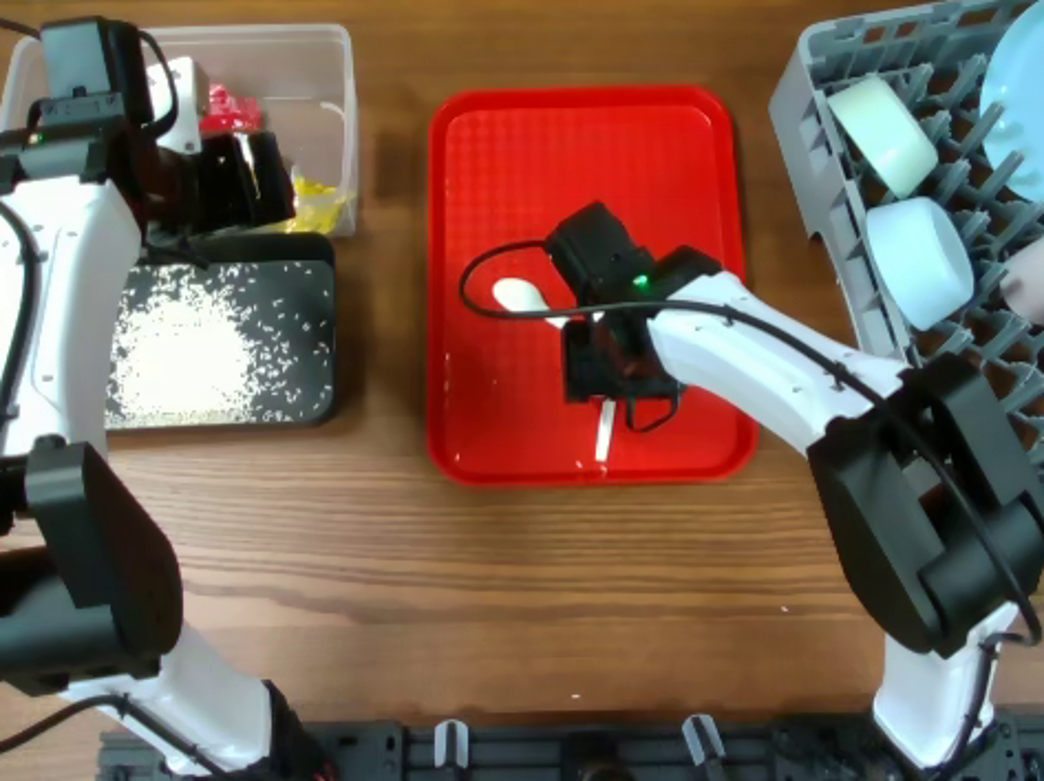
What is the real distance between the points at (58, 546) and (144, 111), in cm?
32.4
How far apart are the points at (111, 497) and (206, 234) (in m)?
0.34
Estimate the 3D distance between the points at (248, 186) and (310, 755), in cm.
41.9
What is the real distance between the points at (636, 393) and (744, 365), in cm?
26.8
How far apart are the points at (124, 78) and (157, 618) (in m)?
0.35
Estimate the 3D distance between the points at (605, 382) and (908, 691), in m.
0.33
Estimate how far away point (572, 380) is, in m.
0.83
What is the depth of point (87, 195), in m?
0.54
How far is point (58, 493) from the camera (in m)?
0.43
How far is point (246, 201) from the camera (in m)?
0.74
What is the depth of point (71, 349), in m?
0.48
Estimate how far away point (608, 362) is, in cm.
79.1
